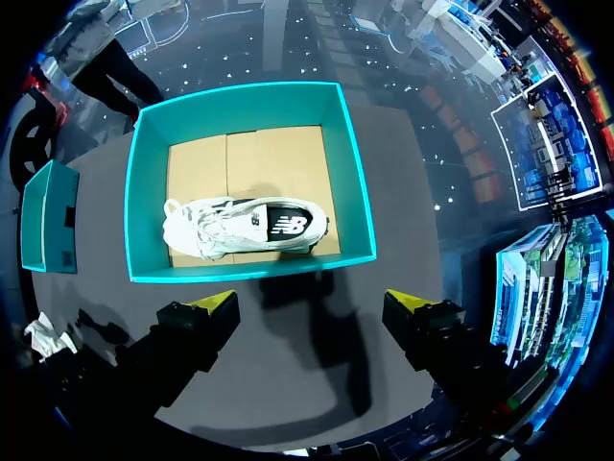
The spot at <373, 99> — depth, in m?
0.498
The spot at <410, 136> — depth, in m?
0.487
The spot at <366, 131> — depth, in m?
0.461
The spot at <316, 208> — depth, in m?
0.292
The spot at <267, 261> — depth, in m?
0.368
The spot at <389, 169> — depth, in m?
0.457
